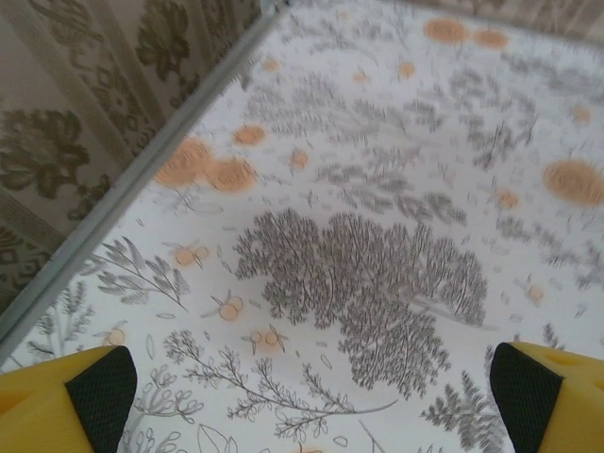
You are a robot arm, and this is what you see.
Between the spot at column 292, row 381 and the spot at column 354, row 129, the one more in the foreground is the spot at column 292, row 381.
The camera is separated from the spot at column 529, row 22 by 36 cm.
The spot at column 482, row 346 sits 20 cm from the camera.
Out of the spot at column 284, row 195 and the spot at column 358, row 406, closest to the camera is the spot at column 358, row 406.
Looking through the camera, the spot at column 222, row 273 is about 23 cm away.
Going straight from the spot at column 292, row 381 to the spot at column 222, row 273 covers 8 cm.
